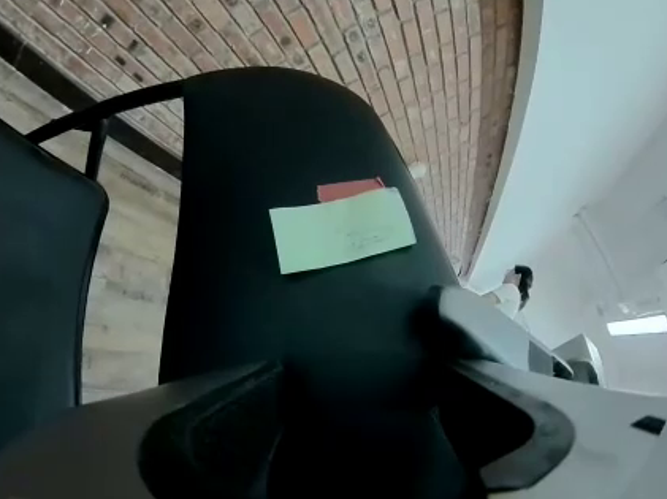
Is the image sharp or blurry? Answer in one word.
Blurry
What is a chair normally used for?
It is used for sitting on.
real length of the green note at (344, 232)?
0.072 m
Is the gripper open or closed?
It is open.
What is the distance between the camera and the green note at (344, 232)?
0.122 m
